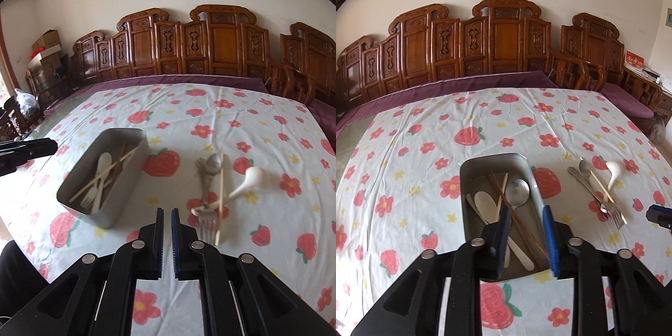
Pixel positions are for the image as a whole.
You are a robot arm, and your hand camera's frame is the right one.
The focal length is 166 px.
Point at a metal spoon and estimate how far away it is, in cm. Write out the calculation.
Pixel: (518, 192)
Endpoints: (506, 199), (528, 185)
Size in the image = sqrt((528 - 506)^2 + (199 - 185)^2) = 26 px
Real size: about 4.6 cm
Distance from the camera = focal length * real size / size in the image = 166 * 4.6 / 26 = 29.4 cm
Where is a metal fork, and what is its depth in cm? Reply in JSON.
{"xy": [614, 215], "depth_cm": 28.1}
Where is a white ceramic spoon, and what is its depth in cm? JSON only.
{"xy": [613, 171], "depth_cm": 35.0}
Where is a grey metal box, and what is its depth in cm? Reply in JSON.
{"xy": [470, 172], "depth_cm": 30.3}
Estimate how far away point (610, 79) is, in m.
1.29
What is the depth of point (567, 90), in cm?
69.1
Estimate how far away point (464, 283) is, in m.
0.05
